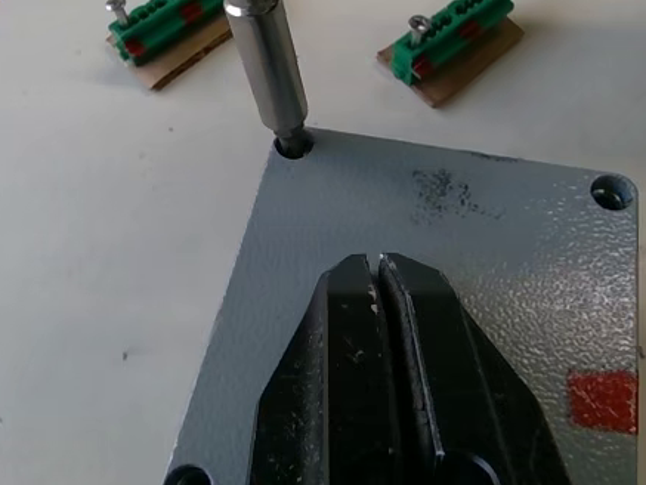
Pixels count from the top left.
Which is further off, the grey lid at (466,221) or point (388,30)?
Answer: point (388,30)
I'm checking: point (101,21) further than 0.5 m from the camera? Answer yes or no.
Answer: No.
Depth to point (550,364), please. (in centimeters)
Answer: 9.6
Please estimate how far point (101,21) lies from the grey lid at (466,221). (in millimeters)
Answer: 174
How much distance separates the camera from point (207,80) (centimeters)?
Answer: 20.2
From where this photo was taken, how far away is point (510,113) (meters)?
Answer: 0.187
